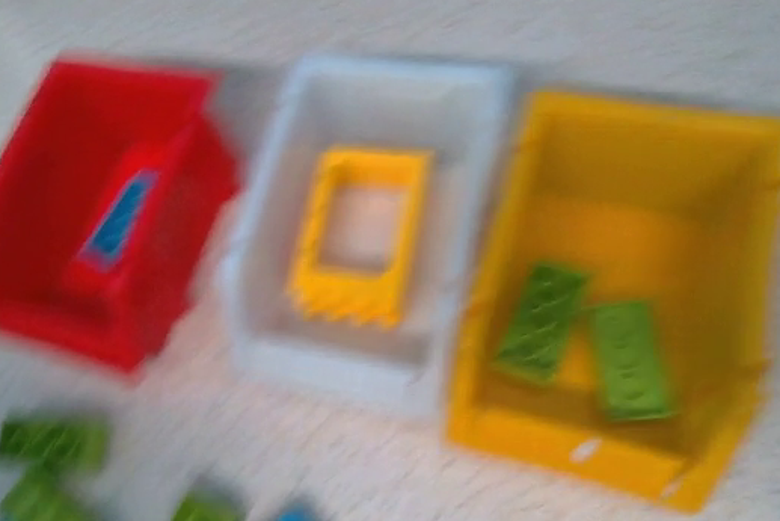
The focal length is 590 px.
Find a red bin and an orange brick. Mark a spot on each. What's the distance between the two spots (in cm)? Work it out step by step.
Red bin: at (23, 228), depth ~ 37.3 cm
Orange brick: at (362, 236), depth ~ 37.5 cm
Gap across the image ~ 21.6 cm
Depth gap = 37.5 - 37.3 = 0.2 cm
Straight-line distance = sqrt(gap across the image**2 + depth gap**2) = sqrt(21.6**2 + 0.2**2) = 21.6 cm
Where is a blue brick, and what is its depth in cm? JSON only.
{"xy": [116, 221], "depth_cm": 38.7}
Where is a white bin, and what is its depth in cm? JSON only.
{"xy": [460, 98], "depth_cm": 31.7}
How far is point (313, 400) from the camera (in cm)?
34.9
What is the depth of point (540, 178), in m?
0.344
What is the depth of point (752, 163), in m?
0.277
